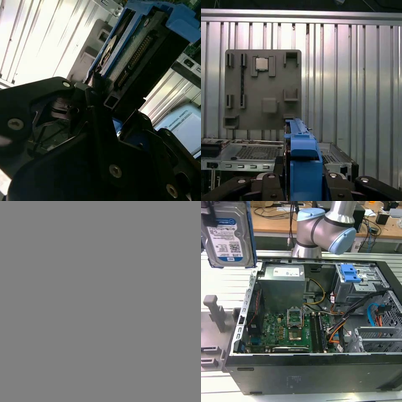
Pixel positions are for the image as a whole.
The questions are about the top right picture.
quick check: the disk near (x=300, y=161) or the grey fixture plate near (x=263, y=89) closer to cam? Answer: disk
Confirm or deny: the small square processor chip near (x=260, y=64) is wider than 0.7 inches. (Y/N) Answer: Y
